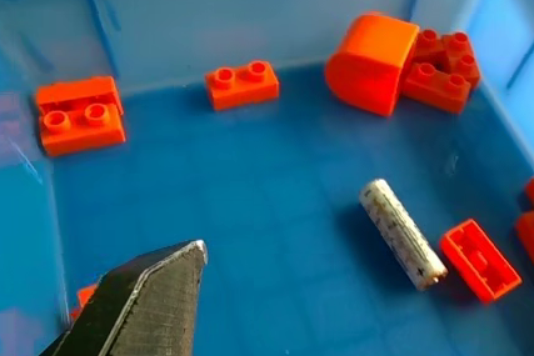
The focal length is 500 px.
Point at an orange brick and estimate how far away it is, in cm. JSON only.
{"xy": [480, 259], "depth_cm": 18.3}
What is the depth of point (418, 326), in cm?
17.6
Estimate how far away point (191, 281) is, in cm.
9.3
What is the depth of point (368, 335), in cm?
17.1
